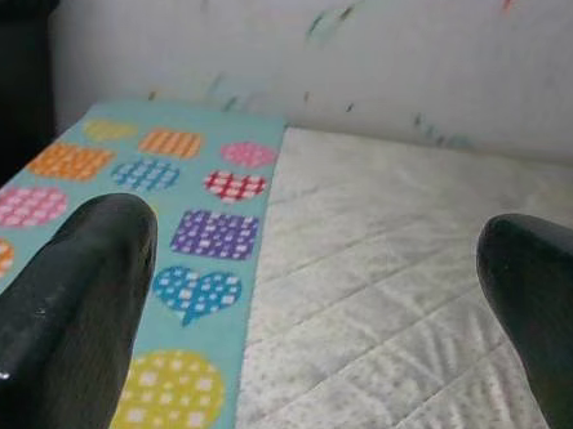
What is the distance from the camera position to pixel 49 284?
0.069 meters

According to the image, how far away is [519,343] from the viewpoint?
0.297 ft

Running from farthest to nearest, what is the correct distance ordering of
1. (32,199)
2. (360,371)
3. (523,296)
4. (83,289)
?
(32,199), (360,371), (523,296), (83,289)

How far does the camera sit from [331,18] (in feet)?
4.137

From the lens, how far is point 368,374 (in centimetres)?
64.9

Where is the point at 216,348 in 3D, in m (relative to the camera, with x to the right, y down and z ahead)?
(-0.087, 0.166, 0.657)

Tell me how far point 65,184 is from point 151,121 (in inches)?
13.63

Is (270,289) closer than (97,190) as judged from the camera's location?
Yes

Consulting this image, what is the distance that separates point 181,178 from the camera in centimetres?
102.1

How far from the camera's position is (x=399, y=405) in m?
0.612

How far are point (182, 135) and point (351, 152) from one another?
399 mm

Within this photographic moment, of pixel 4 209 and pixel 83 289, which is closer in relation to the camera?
pixel 83 289

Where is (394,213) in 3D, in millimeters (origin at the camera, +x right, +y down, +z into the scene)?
(209, -3, 1018)

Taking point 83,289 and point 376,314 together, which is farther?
point 376,314

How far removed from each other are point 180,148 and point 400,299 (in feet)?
1.943

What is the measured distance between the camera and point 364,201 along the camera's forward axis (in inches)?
41.16

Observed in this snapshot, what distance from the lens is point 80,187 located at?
94.0 cm

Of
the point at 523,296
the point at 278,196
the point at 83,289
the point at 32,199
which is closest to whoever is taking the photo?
the point at 83,289

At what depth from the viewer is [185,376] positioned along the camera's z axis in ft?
2.011

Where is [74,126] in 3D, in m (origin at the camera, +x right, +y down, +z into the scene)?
(-0.464, -0.192, 1.142)

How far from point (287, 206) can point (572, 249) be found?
2.989 feet

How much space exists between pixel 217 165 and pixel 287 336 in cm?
49.3

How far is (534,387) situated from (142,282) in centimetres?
6.9
